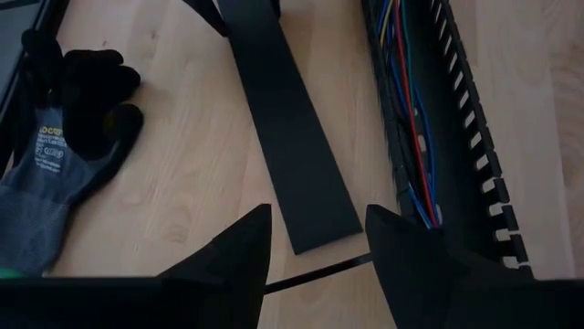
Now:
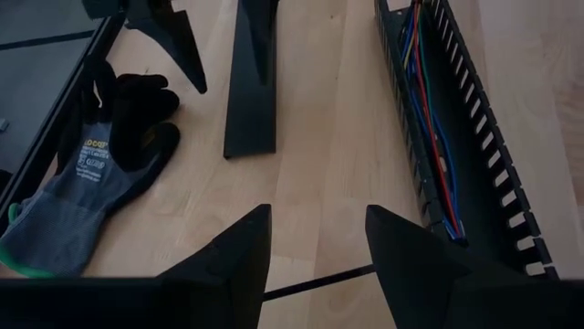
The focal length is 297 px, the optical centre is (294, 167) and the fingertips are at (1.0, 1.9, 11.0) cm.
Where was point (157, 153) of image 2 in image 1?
[116, 140]
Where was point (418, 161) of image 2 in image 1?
[390, 145]
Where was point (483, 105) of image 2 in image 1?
[466, 79]
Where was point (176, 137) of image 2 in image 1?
[139, 119]
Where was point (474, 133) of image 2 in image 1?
[457, 108]
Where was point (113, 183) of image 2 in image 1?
[74, 173]
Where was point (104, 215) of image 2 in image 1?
[69, 207]
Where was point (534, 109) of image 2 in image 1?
[526, 76]
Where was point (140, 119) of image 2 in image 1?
[97, 101]
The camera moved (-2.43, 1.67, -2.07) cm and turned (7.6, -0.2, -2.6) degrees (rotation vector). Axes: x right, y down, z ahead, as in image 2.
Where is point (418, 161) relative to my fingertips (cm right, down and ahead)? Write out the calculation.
In image 1: (390, 145)
Lens distortion: small
Corrected for the turn = (390, 145) rotated by (-7.6, 0.2, 2.6) degrees = (391, 189)
Parallax in y = 189 - 161 = 28 px
Pixels from centre = 189 - 167 = 22 px
Depth = (focal length * move down - pixels from centre * move ahead) / parallax = (297 * 1.67 - 22 * (-2.07)) / 28 = (495.99 - (-45.54)) / 28 = 541.53 / 28 = 19.3 cm
Right of the camera = (x - centre x) * depth / focal length = (418 - 294) * 19.3 / 297 = 8.1 cm
Down from the camera = (y - centre y) * depth / focal length = (161 - 167) * 19.3 / 297 = -0.4 cm
Offset = (right, down, depth) - fingertips = (8.1, -0.4, 19.3) - (1.0, 1.9, 11.0) = (7.1, -2.3, 8.3) cm
Would the fingertips close on that exact spot? no
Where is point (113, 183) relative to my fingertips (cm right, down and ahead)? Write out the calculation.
In image 1: (74, 173)
Lens distortion: small
Corrected for the turn = (74, 173) rotated by (-7.6, 0.2, 2.6) degrees = (73, 203)
Parallax in x = 73 - 113 = -40 px
Pixels from centre = 73 - 294 = -221 px
Depth = (focal length * move right - pixels from centre * move ahead) / parallax = (297 * (-2.43) - (-221) * (-2.07)) / (-40) = (-721.71 - 457.47) / (-40) = -1179.18 / (-40) = 29.5 cm
Right of the camera ~ -18.2 cm
Down from the camera ~ 1.6 cm
Offset = (right, down, depth) - fingertips = (-18.2, 1.6, 29.5) - (1.0, 1.9, 11.0) = (-19.2, -0.3, 18.5) cm
Would the fingertips close on that exact spot? no
